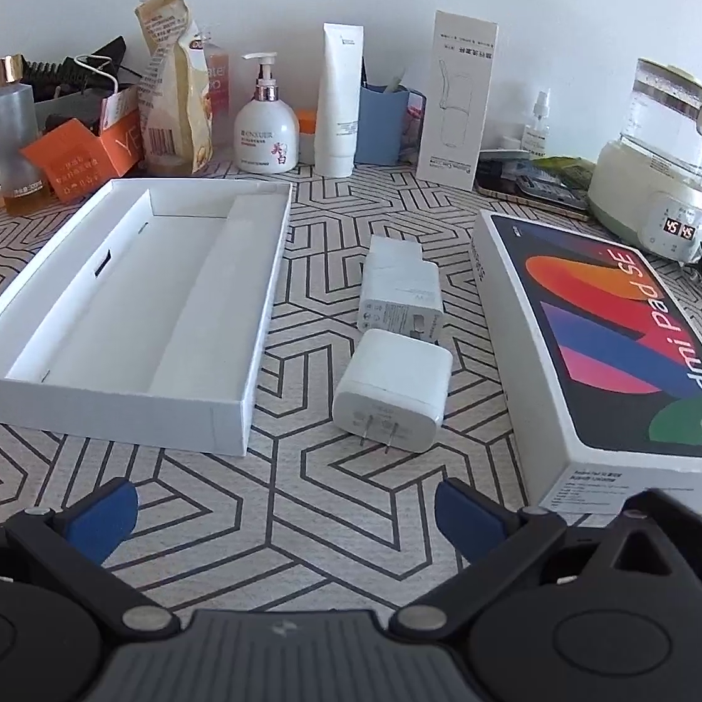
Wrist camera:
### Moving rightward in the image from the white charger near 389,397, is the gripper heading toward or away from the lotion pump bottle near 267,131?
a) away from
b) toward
a)

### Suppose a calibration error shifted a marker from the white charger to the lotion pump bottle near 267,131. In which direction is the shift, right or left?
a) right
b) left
b)

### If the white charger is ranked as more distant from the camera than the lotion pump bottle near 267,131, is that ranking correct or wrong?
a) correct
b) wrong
b)

